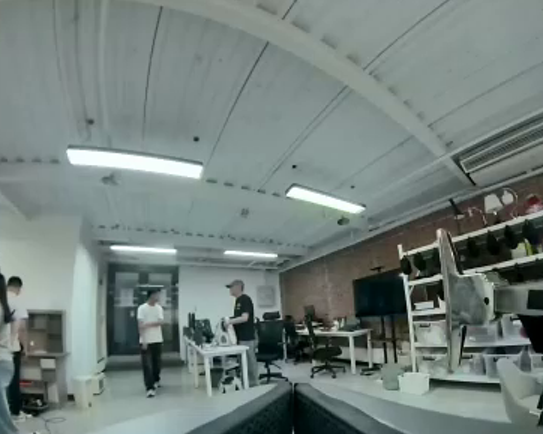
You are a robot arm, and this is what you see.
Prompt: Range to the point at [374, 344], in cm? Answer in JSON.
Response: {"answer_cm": 344.6}

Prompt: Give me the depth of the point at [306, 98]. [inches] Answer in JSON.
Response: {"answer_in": 76.8}

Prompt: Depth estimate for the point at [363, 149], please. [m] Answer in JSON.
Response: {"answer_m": 2.555}

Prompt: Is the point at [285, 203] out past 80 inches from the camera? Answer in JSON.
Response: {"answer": true}

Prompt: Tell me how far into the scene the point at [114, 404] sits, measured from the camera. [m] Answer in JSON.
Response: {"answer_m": 2.069}

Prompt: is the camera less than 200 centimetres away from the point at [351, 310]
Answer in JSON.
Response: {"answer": false}

